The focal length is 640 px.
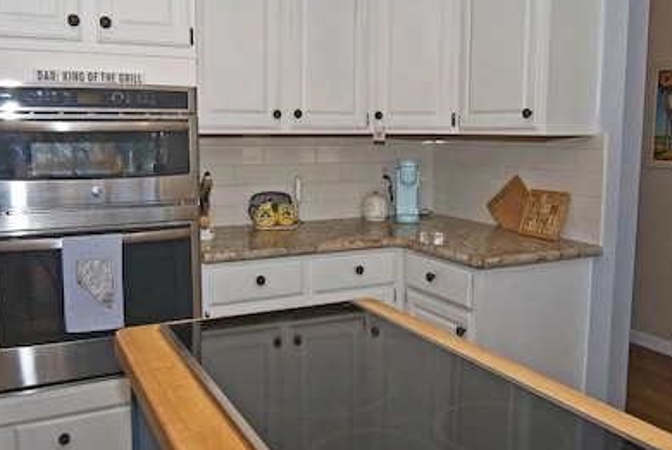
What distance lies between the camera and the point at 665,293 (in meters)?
4.24

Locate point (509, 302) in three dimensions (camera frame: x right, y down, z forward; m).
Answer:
(0.71, 0.32, 2.67)

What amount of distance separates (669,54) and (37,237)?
384 cm

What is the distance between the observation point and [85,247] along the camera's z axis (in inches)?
91.5

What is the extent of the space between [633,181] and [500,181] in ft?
2.40

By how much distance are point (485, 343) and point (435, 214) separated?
124cm

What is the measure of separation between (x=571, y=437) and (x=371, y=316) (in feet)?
2.38

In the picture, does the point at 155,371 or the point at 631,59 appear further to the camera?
the point at 631,59

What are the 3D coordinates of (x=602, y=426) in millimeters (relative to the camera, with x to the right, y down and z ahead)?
(438, 331, 1077)

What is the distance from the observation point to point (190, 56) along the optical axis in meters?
2.48

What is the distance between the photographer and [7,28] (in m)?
2.20

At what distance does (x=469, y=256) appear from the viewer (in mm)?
2613

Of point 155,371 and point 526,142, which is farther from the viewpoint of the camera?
point 526,142

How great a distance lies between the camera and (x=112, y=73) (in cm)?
236

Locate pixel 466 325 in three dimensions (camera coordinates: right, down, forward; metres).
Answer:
(0.53, 0.41, 2.66)

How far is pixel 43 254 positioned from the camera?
2291 mm

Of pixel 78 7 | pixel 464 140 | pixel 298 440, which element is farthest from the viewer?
pixel 464 140

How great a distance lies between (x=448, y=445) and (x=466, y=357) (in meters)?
0.38

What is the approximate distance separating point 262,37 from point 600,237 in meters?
1.73

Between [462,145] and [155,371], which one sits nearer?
[155,371]

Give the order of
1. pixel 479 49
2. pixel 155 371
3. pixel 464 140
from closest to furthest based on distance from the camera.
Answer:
1. pixel 155 371
2. pixel 479 49
3. pixel 464 140

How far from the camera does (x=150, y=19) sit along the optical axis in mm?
2399

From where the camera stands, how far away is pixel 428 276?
2857 mm
